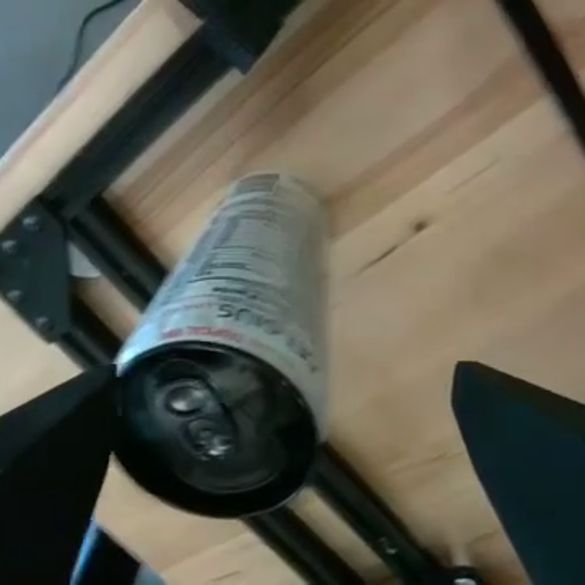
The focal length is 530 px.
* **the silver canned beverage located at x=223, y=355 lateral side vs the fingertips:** left
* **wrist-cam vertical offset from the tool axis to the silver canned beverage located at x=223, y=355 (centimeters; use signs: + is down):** -0.5
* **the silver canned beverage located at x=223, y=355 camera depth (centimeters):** 11.3
